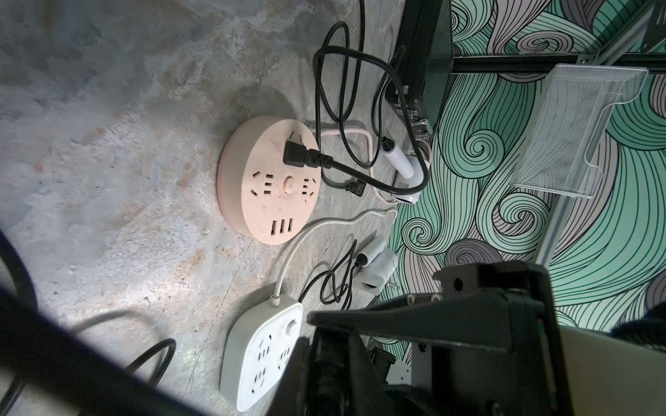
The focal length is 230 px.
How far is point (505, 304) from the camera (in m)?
0.092
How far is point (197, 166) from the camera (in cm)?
16.7
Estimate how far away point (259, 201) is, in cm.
18.9
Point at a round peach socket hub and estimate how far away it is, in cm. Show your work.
Location: (267, 191)
Edges: (259, 240), (278, 118)
Size in pixels = sqrt((278 - 259)^2 + (240 - 118)^2) = 123 px
Actual size ≈ 9.5 cm
Depth = focal length * actual size / size in pixels = 230 * 9.5 / 123 = 17.8 cm
